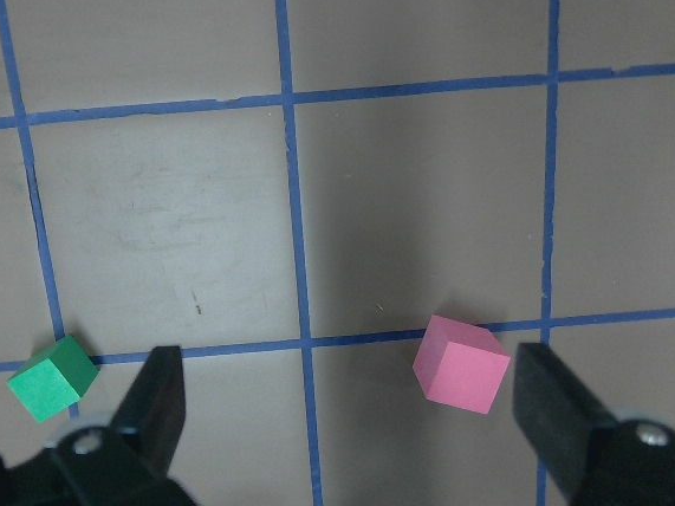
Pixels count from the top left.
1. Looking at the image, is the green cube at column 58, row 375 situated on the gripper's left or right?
left
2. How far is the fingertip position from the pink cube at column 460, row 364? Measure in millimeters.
approximately 362 mm
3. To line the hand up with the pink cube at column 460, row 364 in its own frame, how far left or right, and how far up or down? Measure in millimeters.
right by 116 mm; down by 154 mm
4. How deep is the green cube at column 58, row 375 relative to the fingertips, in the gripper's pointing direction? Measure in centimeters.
approximately 30.2 cm
